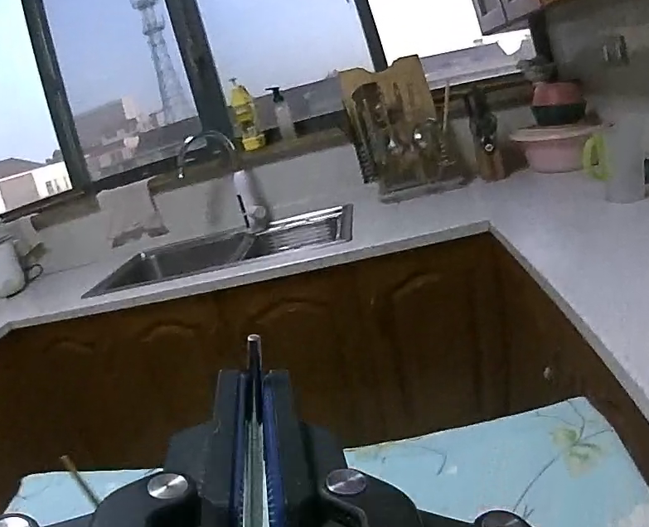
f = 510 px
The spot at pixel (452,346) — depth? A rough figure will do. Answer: That's 1.30 metres.
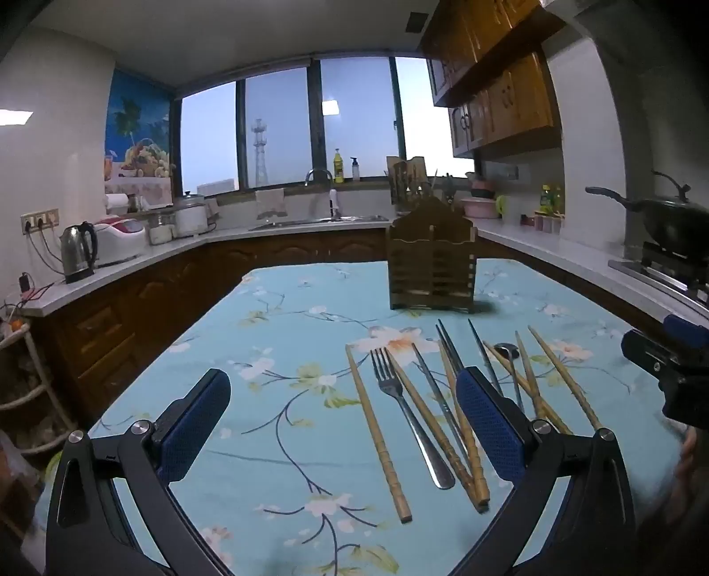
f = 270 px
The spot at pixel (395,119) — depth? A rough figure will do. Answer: That's 1.86 metres.
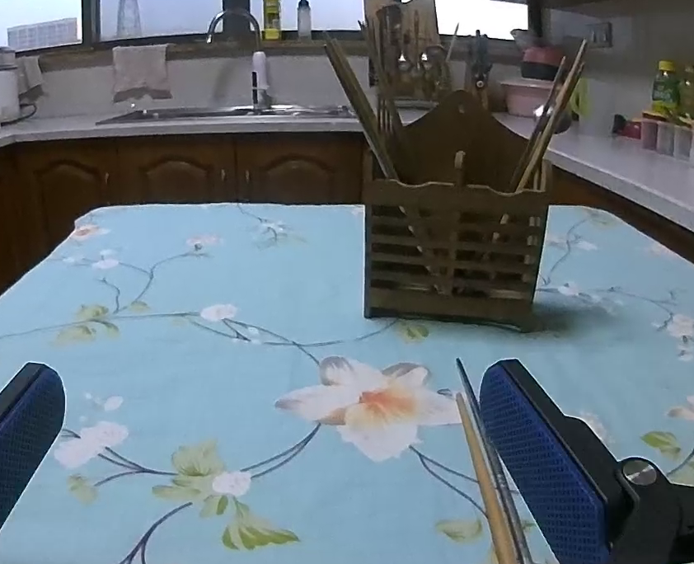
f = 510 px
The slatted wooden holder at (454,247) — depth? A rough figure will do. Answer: That's 0.39 metres.
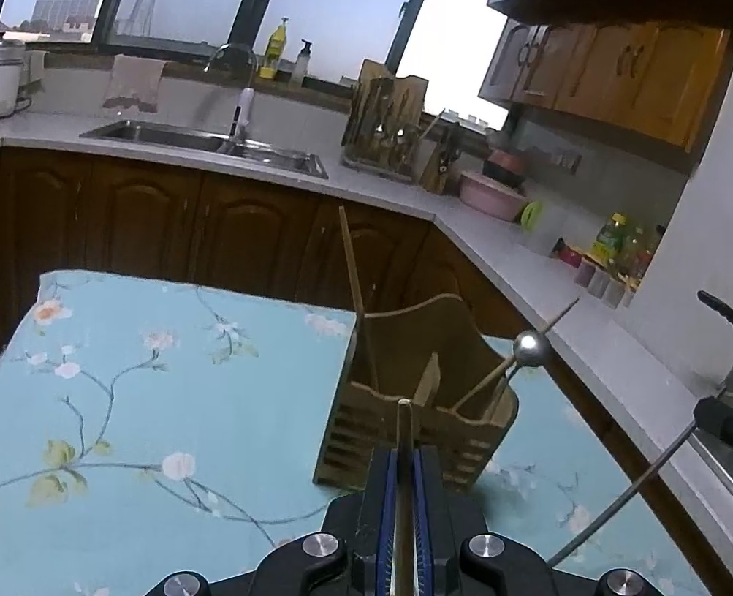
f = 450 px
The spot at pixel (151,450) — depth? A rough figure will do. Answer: That's 0.35 metres.
